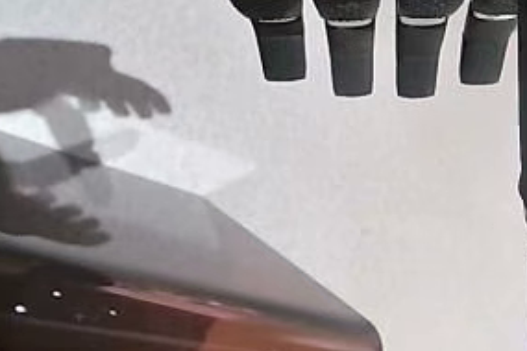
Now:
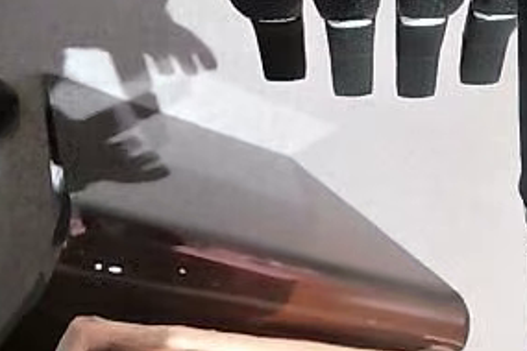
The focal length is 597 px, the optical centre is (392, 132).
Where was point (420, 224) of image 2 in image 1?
[346, 266]
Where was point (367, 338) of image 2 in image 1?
out of view
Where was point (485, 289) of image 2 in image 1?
[416, 333]
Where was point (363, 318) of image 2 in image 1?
out of view
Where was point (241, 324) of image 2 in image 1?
out of view
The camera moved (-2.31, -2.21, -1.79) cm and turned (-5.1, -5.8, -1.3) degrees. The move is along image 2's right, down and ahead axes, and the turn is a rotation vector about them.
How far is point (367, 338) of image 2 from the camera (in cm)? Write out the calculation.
Same point in image 1: out of view, so can't triangulate
Estimated depth: about 37.8 cm
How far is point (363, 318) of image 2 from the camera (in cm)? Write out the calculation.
Same point in image 1: out of view, so can't triangulate
Estimated depth: about 37.0 cm
